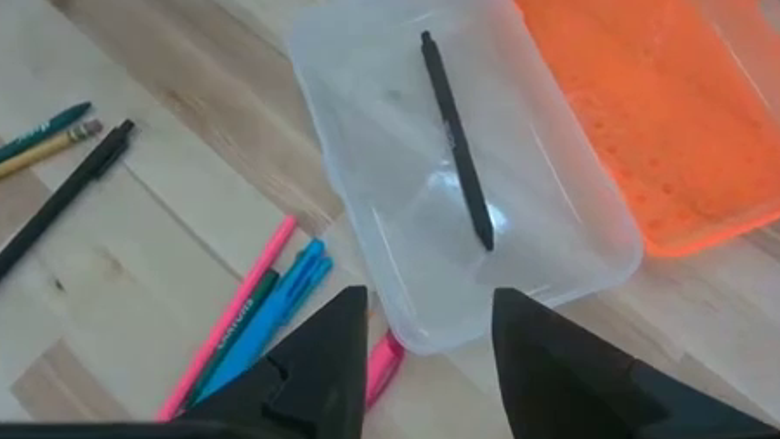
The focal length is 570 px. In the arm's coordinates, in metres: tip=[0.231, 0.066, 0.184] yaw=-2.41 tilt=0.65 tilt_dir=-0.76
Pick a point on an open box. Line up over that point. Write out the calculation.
Open box: pixel (394, 87)
Spot straight below the gripper: (419, 355)
Error right in the image ≈ -0.014 m
Error up in the image ≈ 0.163 m
Image right, in the arm's axes = (cos(yaw), sin(yaw)) = (cos(-2.41), sin(-2.41)) = (-0.744, -0.668)
Image up, in the arm's axes = (-sin(yaw), cos(yaw)) = (0.668, -0.744)
Move = error right × image right + error up × image up = -0.014 × (-0.744, -0.668) + 0.163 × (0.668, -0.744) = (0.119, -0.112) m
Goal = tip + move = (0.231, 0.066) + (0.119, -0.112) = (0.350, -0.046) m
Distance to move = √(0.119² + (-0.112)²) = 0.163 m
Already lined up (within 0.02 m)? 0.163 ≥ 0.02, so no
